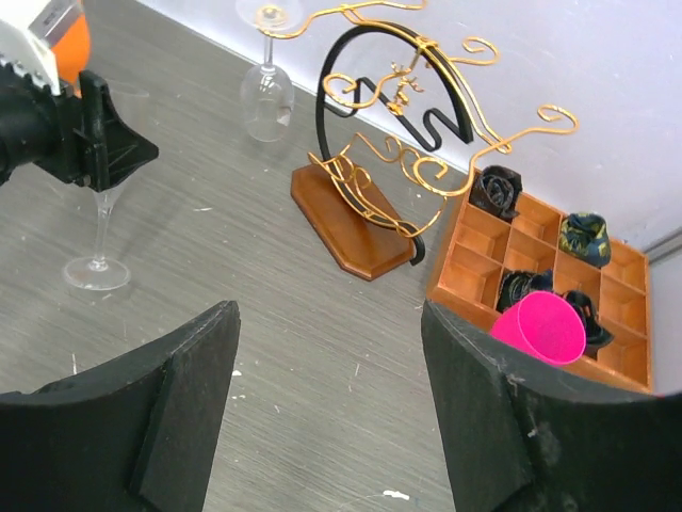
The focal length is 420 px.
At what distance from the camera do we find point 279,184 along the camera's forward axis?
2.160ft

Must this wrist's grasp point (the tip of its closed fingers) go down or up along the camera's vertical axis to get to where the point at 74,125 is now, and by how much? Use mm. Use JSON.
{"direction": "up", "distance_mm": 126}

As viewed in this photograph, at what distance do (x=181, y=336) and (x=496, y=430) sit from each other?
0.256 ft

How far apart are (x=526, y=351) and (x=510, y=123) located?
1.411 ft

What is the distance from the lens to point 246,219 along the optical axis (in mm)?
613

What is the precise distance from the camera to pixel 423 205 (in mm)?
714

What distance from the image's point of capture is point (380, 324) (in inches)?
23.08

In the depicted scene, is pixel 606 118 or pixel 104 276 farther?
pixel 606 118

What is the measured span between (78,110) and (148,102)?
38.1cm

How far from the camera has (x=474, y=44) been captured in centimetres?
62.7

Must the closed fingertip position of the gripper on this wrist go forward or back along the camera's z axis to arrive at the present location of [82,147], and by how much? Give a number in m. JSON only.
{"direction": "forward", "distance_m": 0.198}

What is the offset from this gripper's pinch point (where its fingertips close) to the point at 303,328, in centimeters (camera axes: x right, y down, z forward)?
(-4.0, 7.1, 40.5)

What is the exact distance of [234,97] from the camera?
2.373ft

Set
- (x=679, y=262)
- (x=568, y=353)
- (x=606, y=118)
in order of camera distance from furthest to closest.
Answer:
(x=679, y=262) → (x=606, y=118) → (x=568, y=353)

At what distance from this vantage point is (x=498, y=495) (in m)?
0.083

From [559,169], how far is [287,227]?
0.489 metres

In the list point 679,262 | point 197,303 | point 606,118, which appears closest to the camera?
point 197,303

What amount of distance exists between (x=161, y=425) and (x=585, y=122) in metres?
0.753

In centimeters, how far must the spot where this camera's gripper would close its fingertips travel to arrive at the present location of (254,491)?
39.0

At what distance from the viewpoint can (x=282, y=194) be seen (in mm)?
650

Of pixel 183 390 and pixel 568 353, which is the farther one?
pixel 568 353

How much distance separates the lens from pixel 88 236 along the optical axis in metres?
0.540

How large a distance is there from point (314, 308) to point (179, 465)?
0.476 m

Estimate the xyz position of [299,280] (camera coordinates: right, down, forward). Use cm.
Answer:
(-4.9, 2.7, 58.7)

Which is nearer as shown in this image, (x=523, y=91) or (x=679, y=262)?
(x=523, y=91)

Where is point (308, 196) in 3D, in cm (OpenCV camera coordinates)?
(-4.1, -9.8, 64.4)

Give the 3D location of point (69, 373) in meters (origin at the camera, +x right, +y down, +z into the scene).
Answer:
(-0.294, 0.125, 0.459)
